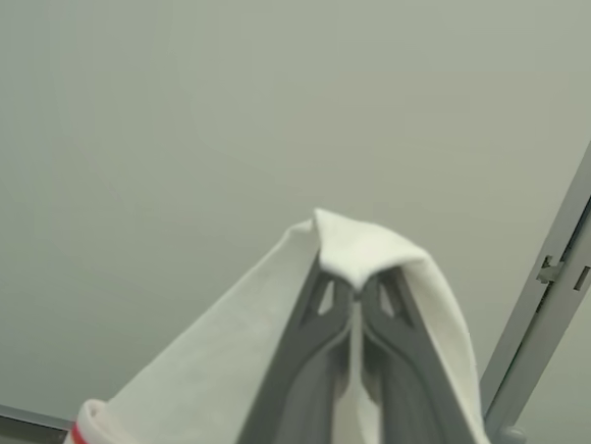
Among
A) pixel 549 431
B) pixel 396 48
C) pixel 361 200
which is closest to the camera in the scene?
pixel 396 48

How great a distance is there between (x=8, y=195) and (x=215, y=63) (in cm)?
30.7

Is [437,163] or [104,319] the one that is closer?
[437,163]

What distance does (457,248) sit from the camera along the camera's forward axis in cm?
60.3

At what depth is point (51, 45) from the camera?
22.06 inches

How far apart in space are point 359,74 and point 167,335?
419 mm

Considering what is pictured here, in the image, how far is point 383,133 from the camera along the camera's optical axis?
22.13 inches

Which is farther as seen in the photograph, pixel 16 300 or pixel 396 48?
pixel 16 300

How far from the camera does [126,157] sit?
599mm

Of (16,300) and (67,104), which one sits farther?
(16,300)

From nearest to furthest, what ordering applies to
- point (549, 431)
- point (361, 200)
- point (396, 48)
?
point (396, 48) → point (361, 200) → point (549, 431)

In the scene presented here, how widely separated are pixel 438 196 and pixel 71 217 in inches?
17.64

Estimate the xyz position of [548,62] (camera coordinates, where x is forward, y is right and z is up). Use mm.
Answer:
(519, 276, 174)

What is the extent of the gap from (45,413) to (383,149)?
2.032 ft

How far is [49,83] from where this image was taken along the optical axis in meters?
0.575

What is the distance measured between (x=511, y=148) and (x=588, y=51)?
0.425 feet

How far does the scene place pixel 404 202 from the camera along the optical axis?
0.589 meters

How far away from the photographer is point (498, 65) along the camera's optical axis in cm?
52.6

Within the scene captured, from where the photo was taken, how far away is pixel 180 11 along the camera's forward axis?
0.536 m

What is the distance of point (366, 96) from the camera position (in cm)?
55.0

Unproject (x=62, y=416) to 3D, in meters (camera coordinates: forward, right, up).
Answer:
(0.745, -0.340, -0.285)

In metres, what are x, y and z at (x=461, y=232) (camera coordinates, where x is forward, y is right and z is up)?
(0.595, 0.203, -0.012)

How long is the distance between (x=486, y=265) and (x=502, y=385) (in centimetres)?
19.1
